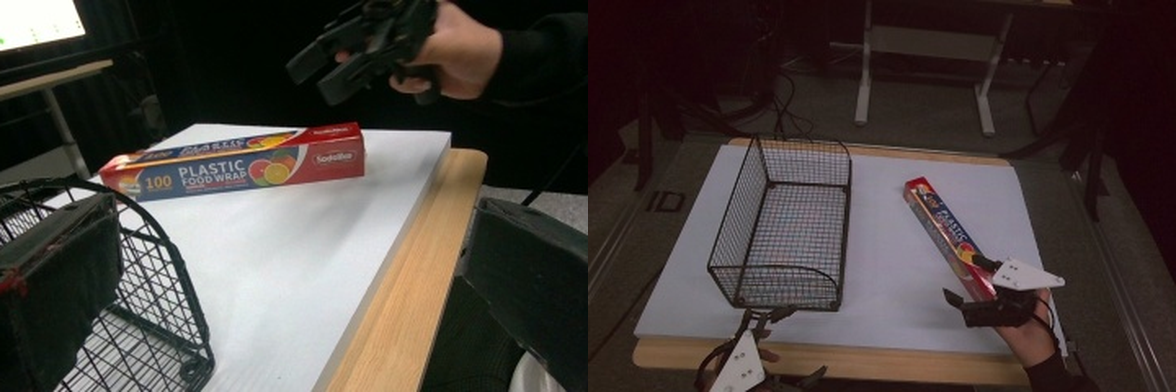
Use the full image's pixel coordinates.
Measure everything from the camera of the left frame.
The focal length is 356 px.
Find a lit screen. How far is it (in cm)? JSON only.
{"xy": [3, 20], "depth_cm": 150.2}
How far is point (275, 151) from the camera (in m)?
0.429
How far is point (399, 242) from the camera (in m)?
0.328
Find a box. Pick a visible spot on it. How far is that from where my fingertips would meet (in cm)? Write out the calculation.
Where the fingertips would meet: pixel (290, 220), depth ~ 11.4 cm
Box: pixel (240, 164), depth ~ 44.3 cm
Forward = object depth - fingertip depth = 44.3 - 11.4 = 32.9 cm
Right of the fingertips ~ -3.3 cm
Down from the fingertips ~ -4.8 cm
Distance = sqrt(forward**2 + right**2 + down**2) = sqrt(32.9**2 + (-3.3)**2 + (-4.8)**2) = 33.4 cm
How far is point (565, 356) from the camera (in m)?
0.067
